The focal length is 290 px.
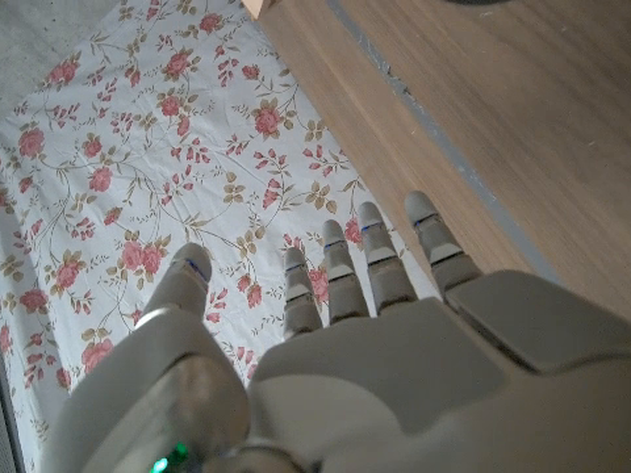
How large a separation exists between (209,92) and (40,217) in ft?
1.548

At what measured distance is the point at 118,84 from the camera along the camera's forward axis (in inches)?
27.01

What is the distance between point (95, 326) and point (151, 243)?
0.602 feet

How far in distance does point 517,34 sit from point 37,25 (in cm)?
110.3

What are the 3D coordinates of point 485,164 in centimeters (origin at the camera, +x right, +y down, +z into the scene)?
(13.2, -5.1, 24.9)

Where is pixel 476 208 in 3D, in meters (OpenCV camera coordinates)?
(0.147, -0.023, 0.291)

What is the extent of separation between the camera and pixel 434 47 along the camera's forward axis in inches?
9.22

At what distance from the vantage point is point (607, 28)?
14.1 cm

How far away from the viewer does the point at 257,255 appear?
53.1 centimetres

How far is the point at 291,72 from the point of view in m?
0.598

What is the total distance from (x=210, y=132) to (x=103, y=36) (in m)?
0.455

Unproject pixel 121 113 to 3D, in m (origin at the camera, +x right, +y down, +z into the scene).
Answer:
(-0.466, -0.270, 0.662)

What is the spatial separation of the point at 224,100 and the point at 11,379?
693 mm

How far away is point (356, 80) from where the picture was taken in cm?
37.1

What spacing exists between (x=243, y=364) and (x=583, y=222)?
457 mm

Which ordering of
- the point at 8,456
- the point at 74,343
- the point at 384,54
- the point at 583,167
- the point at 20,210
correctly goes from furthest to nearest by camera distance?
the point at 8,456 > the point at 20,210 > the point at 74,343 > the point at 384,54 > the point at 583,167

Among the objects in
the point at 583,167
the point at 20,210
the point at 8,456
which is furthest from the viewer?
the point at 8,456

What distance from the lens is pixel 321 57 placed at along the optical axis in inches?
16.92

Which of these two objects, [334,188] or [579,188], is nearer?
[579,188]

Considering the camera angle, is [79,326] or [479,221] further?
[79,326]

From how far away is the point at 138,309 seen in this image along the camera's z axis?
53.0 cm

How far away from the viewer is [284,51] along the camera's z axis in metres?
0.566

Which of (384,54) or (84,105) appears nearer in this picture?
(384,54)
